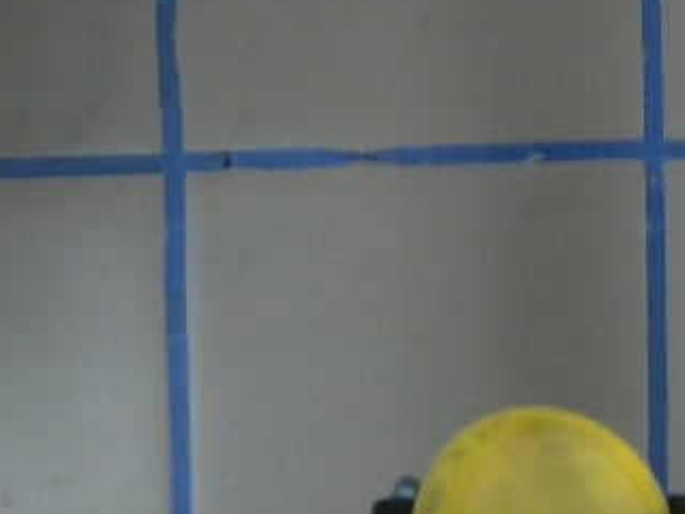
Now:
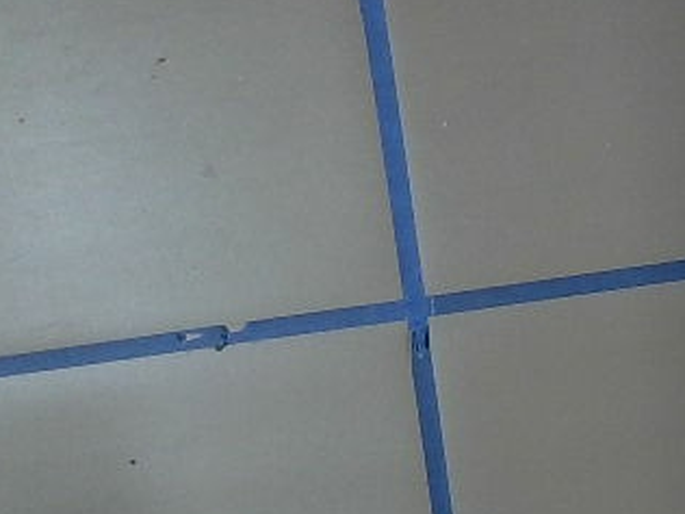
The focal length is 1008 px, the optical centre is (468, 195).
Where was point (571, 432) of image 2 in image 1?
out of view
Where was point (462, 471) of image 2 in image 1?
out of view
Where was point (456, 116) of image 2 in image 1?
[243, 471]
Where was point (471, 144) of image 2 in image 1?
[255, 499]
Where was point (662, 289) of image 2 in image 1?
out of view
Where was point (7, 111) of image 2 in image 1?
out of view
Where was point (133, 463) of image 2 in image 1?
out of view
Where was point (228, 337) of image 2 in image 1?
out of view
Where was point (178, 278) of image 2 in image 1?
out of view
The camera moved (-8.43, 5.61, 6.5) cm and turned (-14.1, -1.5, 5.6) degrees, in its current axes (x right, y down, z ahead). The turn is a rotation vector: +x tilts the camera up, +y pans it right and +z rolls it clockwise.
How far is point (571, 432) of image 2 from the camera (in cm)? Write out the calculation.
In image 1: out of view, so can't triangulate
Depth by eye ≈ 49.7 cm
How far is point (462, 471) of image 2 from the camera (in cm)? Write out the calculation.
In image 1: out of view, so can't triangulate
Depth by eye ≈ 49.9 cm
